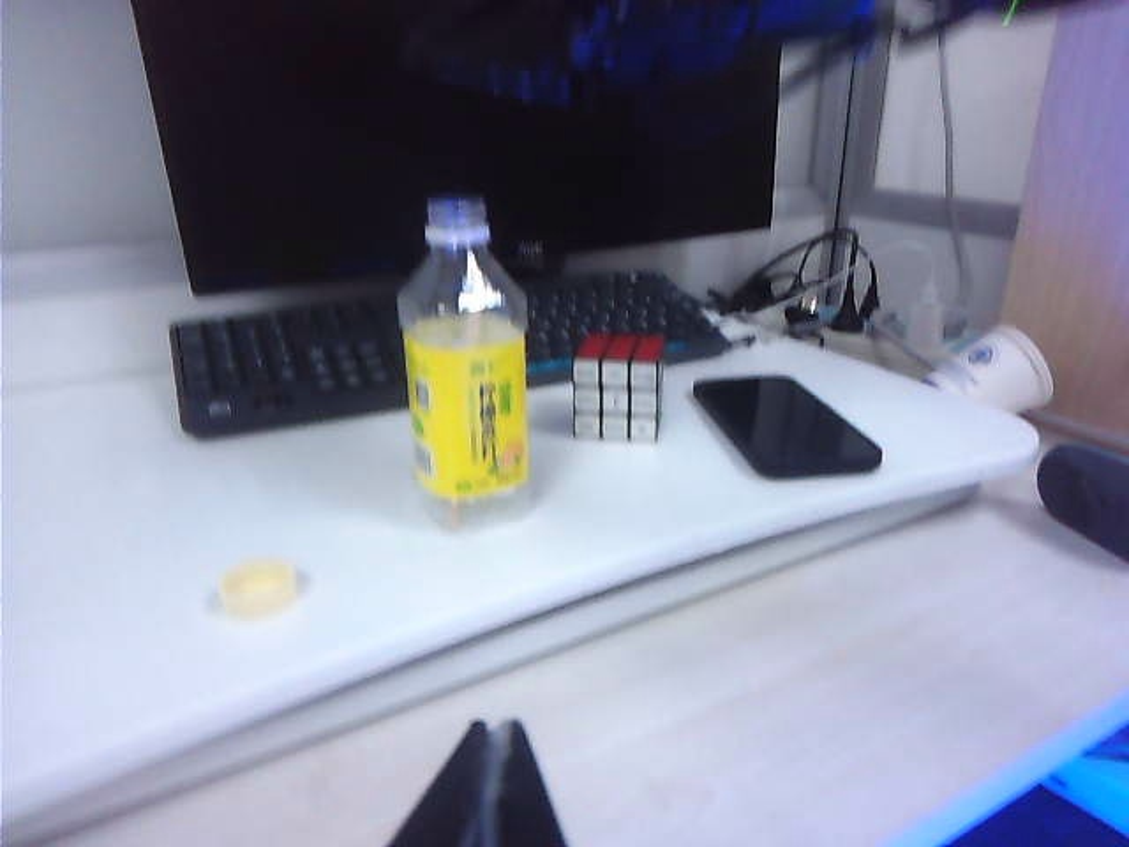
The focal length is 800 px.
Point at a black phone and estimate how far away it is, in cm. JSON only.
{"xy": [782, 427], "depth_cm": 53.6}
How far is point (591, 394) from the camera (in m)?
0.54
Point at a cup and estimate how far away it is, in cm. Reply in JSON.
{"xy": [1001, 371], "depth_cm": 63.9}
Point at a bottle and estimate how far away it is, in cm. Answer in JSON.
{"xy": [461, 304], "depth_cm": 39.0}
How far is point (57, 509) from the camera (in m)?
0.46
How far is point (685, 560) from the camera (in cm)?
43.6
